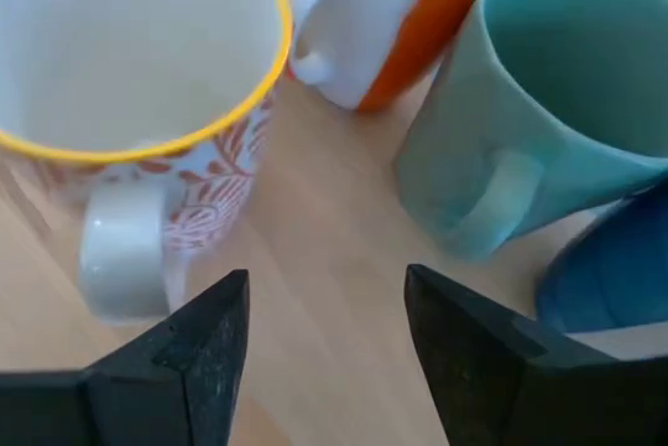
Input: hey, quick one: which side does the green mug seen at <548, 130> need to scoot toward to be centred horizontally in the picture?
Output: Left
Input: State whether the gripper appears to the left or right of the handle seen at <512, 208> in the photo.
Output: Left
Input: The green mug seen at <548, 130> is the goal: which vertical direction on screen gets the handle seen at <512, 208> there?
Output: Up
